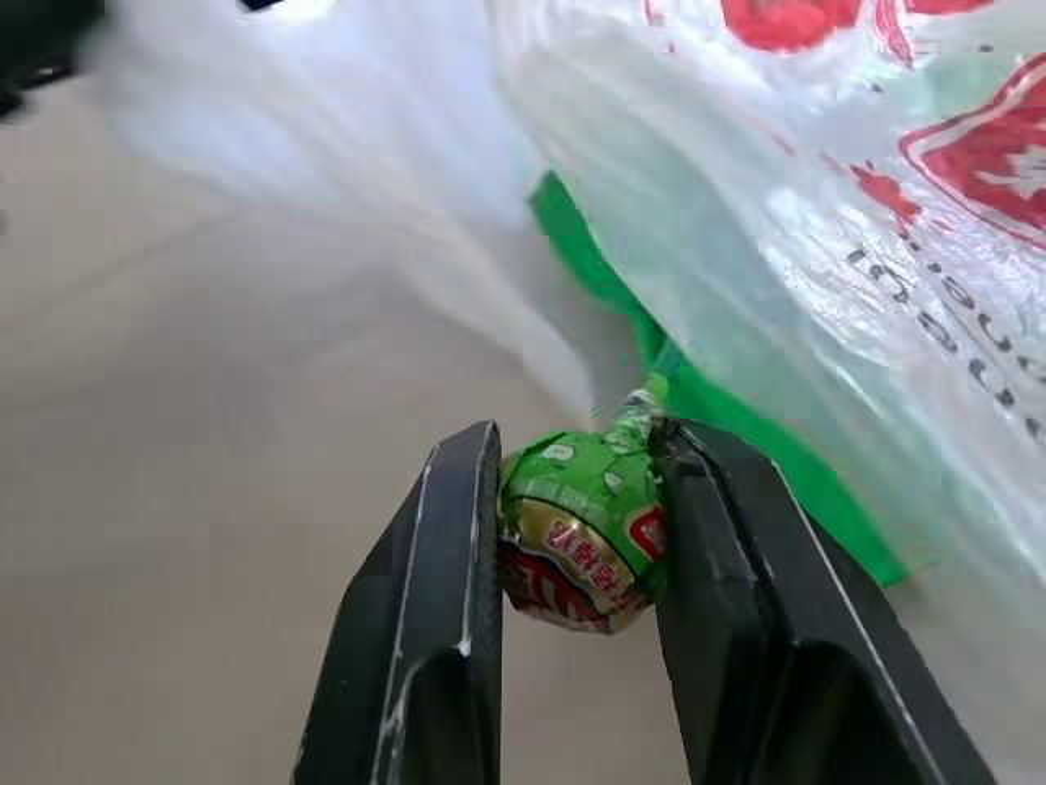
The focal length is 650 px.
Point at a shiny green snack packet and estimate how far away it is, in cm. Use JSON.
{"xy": [582, 535], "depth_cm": 7.5}
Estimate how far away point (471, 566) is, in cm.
6.3
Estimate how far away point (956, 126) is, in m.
0.176
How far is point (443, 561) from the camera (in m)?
0.064
